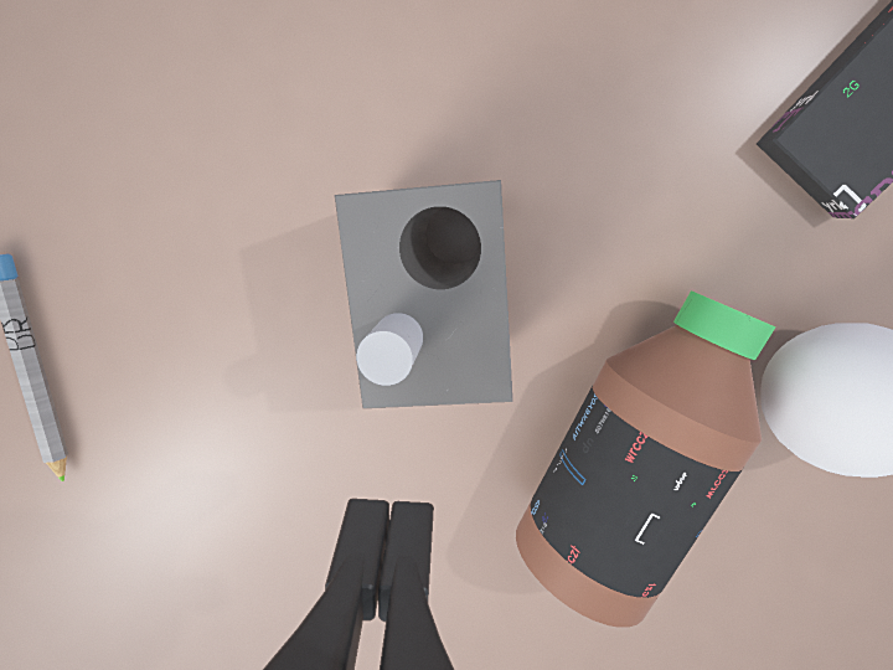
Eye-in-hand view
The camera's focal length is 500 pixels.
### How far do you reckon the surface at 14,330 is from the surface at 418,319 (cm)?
20.3

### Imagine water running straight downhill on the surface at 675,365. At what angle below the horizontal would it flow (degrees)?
54

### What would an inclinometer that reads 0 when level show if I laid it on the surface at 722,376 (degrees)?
35

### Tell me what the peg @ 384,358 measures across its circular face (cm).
1.5

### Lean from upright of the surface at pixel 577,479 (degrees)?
31

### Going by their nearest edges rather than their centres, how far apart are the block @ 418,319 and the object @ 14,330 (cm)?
17.1

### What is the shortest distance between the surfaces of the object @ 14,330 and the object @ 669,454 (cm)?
22.3

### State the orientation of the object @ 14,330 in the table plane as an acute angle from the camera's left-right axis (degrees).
86

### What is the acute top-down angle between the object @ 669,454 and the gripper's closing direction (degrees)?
71

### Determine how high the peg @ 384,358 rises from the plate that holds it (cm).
2.3

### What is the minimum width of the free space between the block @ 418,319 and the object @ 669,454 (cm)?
3.4

